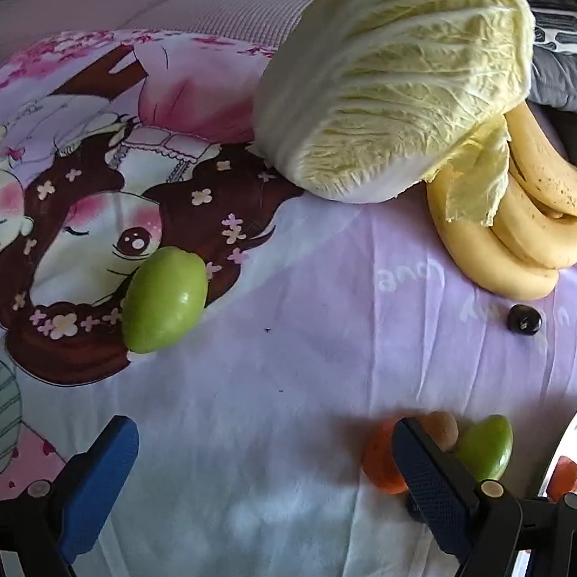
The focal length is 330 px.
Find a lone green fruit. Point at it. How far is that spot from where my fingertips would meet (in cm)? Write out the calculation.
Where the fingertips would meet: at (262, 415), depth ≈ 13.1 cm
Lone green fruit: at (164, 299), depth ≈ 13.9 cm
Forward = object depth - fingertip depth = 13.9 - 13.1 = 0.8 cm
Right of the fingertips ≈ -4.2 cm
Down from the fingertips ≈ -4.8 cm
Straight-line distance = sqrt(forward^2 + right^2 + down^2) = sqrt(0.8^2 + (-4.2)^2 + (-4.8)^2) = 6.4 cm
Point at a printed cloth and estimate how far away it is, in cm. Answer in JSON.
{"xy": [292, 347], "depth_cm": 16.8}
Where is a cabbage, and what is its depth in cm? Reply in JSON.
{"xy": [394, 82], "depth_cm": 9.1}
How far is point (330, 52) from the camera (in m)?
0.09
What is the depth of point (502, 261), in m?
0.18
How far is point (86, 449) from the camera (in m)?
0.14
